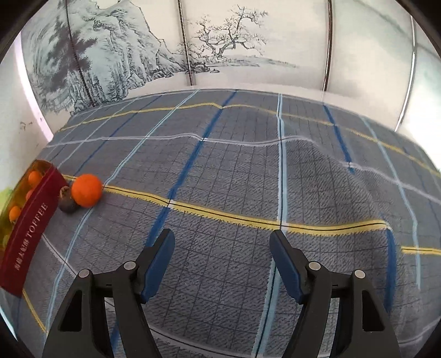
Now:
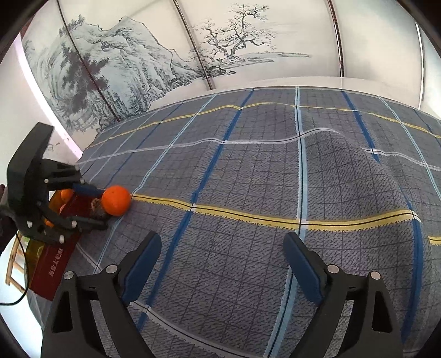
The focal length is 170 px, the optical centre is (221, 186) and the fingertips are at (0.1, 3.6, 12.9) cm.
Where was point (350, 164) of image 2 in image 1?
[329, 174]
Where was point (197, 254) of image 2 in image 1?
[175, 252]
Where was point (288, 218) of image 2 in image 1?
[269, 219]
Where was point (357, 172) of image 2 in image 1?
[336, 182]
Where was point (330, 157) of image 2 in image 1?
[310, 165]
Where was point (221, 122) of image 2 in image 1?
[202, 119]
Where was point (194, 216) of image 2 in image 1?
[172, 212]
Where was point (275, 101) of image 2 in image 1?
[257, 105]
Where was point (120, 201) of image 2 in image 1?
[92, 191]
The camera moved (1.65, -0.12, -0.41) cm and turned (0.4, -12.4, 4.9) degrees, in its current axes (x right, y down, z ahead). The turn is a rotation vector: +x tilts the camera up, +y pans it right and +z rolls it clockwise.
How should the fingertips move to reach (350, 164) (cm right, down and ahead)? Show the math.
Match in image 1: (329, 174)
Lens distortion: too large to triangulate
Depth by eye ≈ 11.8 cm
Right of the camera ≈ 11.4 cm
Down from the camera ≈ -2.0 cm
Offset = (right, down, depth) - fingertips = (11.4, -2.0, 11.8) - (0.1, 3.6, 12.9) = (11.3, -5.6, -1.1) cm
Between the fingers? no
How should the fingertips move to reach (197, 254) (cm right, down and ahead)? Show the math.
Match in image 1: (175, 252)
Lens distortion: small
Corrected for the turn = (175, 252) rotated by (-0.4, 12.4, -4.9) degrees = (218, 253)
Parallax in x = 218 - 197 = 21 px
Pixels from centre = 218 - 221 = -3 px
Depth = (focal length × move right - pixels from centre × move ahead) / parallax = (170 × 1.65 - (-3) × (-0.41)) / 21 = (280.5 - 1.23) / 21 = 279.27 / 21 = 13.3 cm
Right of the camera ≈ -2.0 cm
Down from the camera ≈ 5.6 cm
Offset = (right, down, depth) - fingertips = (-2.0, 5.6, 13.3) - (0.1, 3.6, 12.9) = (-2.1, 2.0, 0.4) cm
Between the fingers? no
